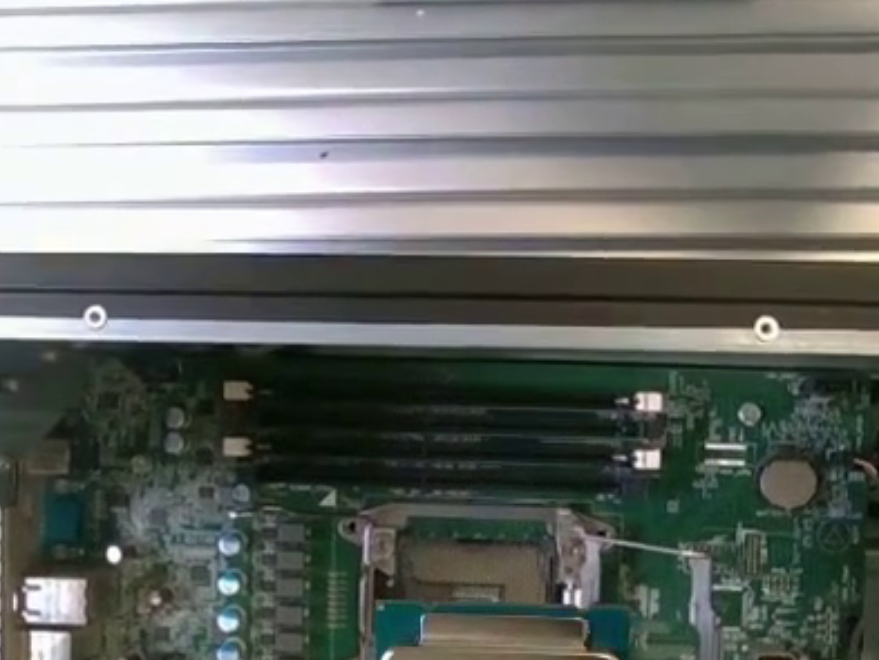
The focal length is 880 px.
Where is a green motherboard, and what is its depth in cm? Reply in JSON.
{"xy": [267, 500], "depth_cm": 33.8}
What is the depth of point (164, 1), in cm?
36.2
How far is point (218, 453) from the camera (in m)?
0.339
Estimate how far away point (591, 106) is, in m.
0.351
